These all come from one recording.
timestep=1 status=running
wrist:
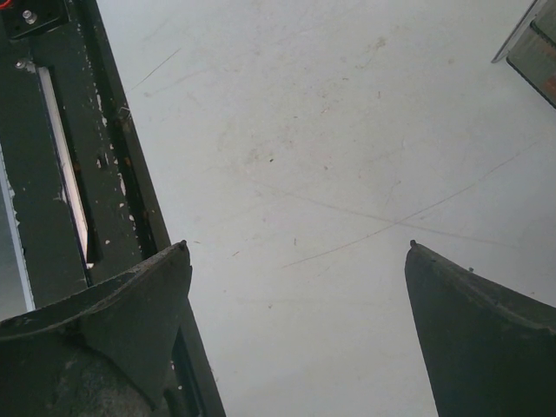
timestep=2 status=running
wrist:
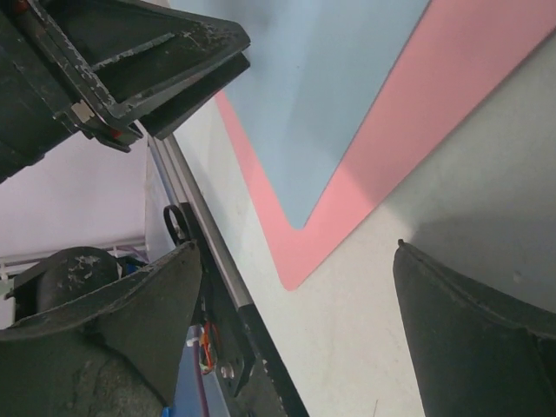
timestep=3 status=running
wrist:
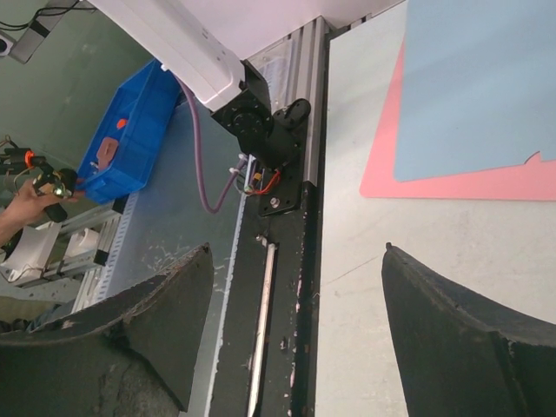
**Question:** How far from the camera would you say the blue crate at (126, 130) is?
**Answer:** 808mm.

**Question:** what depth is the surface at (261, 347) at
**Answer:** 446mm.

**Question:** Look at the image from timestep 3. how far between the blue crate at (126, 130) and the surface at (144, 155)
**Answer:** 63mm.

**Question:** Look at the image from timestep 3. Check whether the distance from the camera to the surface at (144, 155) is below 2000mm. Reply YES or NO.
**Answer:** YES.

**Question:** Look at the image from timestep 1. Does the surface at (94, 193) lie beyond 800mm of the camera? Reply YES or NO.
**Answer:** NO.

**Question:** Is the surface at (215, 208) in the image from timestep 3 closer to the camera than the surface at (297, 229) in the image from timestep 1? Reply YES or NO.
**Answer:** NO.

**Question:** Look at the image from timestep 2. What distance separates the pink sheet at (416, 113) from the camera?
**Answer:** 134mm.

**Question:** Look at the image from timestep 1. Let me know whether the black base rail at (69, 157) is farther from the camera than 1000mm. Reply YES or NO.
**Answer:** NO.

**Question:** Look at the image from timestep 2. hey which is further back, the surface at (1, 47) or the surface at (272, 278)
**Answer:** The surface at (272, 278).

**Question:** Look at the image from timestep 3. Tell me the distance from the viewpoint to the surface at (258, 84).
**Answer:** 482mm.

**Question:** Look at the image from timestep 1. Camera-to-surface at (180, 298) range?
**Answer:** 139mm.

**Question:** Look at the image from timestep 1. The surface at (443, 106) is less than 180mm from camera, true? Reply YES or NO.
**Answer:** NO.

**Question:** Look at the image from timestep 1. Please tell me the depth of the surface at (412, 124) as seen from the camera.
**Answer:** 351mm.

